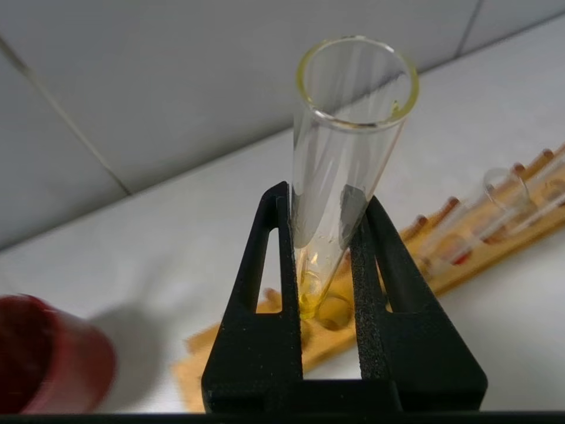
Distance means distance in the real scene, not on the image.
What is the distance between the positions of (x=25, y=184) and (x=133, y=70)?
0.449 ft

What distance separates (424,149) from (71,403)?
0.366 m

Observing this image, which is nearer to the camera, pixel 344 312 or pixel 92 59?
pixel 344 312

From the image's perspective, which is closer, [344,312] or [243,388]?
[243,388]

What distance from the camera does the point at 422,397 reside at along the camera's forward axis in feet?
0.214

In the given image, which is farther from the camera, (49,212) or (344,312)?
(49,212)

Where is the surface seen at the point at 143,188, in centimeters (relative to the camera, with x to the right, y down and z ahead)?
(-14.1, -2.4, 38.7)

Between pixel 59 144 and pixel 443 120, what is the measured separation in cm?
36.4

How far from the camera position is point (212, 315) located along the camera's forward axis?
32.3 cm

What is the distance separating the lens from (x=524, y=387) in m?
0.284

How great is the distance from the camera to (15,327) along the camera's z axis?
0.851 feet

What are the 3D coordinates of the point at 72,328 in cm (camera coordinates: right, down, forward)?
(-13.8, 7.6, 24.9)

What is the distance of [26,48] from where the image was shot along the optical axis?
235 millimetres

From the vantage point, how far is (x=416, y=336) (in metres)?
0.075

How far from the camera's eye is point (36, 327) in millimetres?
263

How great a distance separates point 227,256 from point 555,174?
266 mm

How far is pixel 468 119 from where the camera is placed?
399mm
